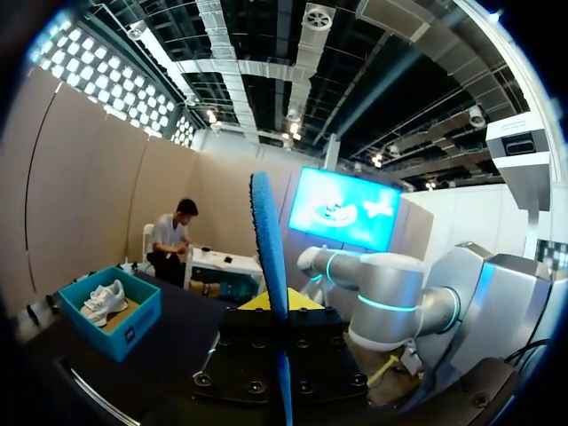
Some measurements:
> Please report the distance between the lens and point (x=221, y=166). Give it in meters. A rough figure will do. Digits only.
2.38
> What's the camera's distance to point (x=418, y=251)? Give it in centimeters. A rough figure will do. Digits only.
221
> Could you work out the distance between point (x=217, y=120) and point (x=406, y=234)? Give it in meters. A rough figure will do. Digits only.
7.22
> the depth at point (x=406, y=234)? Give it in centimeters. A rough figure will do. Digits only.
209
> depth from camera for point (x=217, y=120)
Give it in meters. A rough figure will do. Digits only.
6.36
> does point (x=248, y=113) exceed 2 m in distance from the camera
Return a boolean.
True
